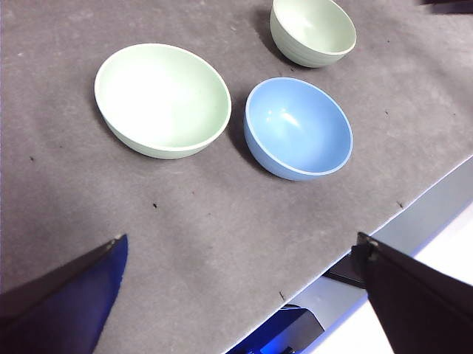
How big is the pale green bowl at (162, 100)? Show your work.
True size ≈ 14.0 cm
Opposite edges: (122, 49), (202, 149)
Size in the image = √((202 − 122)² + (149 − 49)²) = 128 px
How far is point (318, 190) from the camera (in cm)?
42.9
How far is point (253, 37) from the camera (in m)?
0.526
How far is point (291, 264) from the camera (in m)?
0.368
